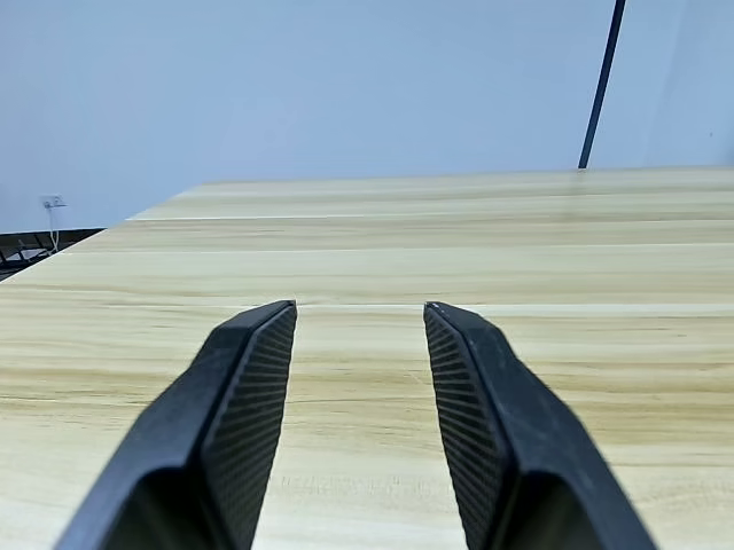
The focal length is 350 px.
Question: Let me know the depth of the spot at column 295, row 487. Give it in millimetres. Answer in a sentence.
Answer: The spot at column 295, row 487 sits 171 millimetres from the camera.

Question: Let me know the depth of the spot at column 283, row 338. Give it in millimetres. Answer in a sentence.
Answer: The spot at column 283, row 338 sits 89 millimetres from the camera.

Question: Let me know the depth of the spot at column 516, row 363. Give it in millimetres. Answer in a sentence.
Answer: The spot at column 516, row 363 sits 65 millimetres from the camera.

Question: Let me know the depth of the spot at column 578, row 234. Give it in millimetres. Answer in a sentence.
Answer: The spot at column 578, row 234 sits 434 millimetres from the camera.

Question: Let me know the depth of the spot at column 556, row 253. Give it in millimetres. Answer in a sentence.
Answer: The spot at column 556, row 253 sits 389 millimetres from the camera.

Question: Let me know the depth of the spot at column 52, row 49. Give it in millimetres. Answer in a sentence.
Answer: The spot at column 52, row 49 sits 1256 millimetres from the camera.

